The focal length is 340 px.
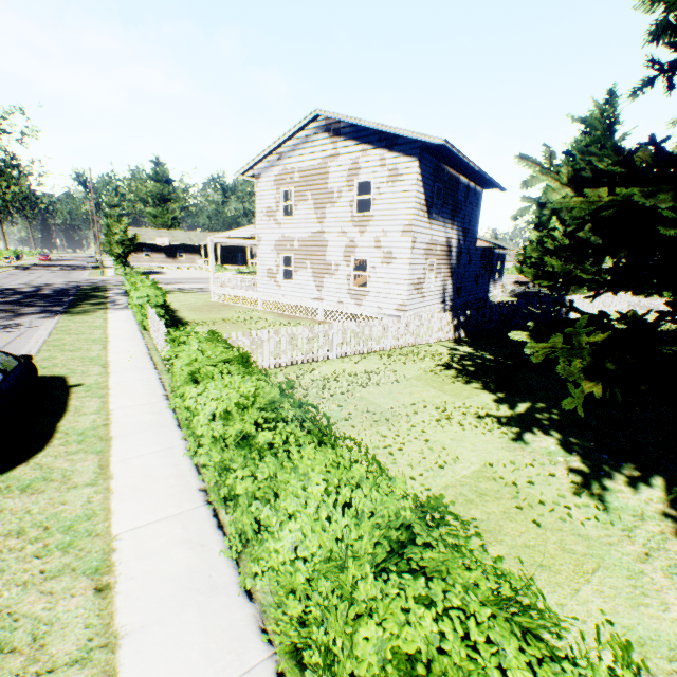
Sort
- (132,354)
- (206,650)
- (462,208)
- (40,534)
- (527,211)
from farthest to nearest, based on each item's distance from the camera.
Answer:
1. (462,208)
2. (132,354)
3. (527,211)
4. (40,534)
5. (206,650)

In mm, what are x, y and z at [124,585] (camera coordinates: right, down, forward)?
(-2247, 2591, 3551)

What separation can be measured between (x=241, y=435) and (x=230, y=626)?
176 cm

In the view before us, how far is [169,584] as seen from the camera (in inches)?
141

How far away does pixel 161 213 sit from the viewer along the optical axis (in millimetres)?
63781

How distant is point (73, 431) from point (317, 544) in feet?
21.2

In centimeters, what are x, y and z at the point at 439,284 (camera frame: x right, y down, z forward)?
(552, -298, 1850)

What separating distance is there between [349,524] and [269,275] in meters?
19.4

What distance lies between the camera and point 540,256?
2973 centimetres

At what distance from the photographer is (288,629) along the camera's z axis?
2.78m

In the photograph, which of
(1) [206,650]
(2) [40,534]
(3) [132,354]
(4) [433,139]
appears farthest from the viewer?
(4) [433,139]

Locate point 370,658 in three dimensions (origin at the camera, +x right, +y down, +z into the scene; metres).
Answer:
(0.15, 1.45, 1.54)

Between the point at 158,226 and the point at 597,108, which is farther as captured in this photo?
the point at 158,226

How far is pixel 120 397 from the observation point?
8.01 meters

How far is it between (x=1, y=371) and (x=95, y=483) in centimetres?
329

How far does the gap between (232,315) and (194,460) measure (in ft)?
48.5

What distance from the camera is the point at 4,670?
2805 millimetres

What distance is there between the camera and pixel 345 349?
39.2ft

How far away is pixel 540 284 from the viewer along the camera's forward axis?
98.1ft

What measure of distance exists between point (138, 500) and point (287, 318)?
47.5ft

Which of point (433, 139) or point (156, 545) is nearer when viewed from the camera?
point (156, 545)

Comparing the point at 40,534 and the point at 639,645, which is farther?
the point at 40,534

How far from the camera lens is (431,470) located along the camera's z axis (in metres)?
5.83
